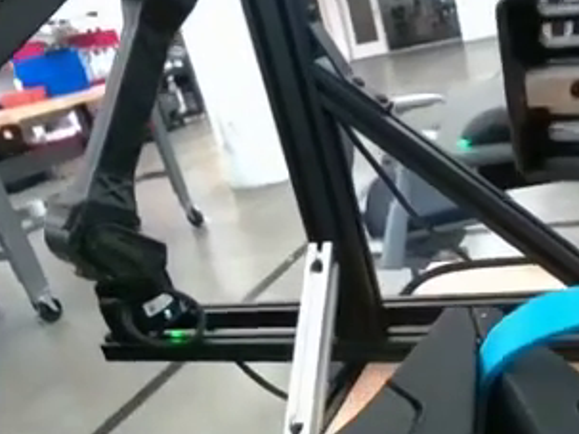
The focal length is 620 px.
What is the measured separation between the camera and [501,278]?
21.00 inches

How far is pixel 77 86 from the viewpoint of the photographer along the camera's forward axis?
3950mm

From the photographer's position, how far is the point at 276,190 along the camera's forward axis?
418.1 cm

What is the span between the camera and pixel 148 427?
206.5cm

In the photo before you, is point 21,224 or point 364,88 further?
point 21,224

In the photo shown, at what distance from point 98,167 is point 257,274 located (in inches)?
92.40

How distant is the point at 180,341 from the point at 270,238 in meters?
2.725

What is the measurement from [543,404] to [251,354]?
497 millimetres

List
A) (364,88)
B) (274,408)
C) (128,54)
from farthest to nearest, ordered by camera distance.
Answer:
1. (274,408)
2. (128,54)
3. (364,88)

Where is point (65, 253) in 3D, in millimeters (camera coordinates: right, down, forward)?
(-191, 32, 594)

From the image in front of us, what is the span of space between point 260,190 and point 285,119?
12.570ft

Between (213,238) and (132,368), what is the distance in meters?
1.202

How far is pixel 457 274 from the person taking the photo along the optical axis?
22.62 inches

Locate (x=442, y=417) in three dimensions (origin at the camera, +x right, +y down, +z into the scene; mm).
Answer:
(16, 21, 64)

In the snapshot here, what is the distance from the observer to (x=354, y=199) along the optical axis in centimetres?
46.8

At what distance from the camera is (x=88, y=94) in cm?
376.8

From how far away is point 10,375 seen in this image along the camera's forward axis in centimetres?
274.5

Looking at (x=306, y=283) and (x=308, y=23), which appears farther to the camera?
(x=306, y=283)

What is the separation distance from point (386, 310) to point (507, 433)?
0.454 meters

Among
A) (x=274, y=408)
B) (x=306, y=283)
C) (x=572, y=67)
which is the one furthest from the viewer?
(x=274, y=408)

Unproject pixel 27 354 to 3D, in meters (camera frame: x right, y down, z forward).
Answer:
(-1.094, 0.592, 2.911)

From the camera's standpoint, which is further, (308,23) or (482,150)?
(482,150)

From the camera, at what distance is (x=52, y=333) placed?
3075 mm
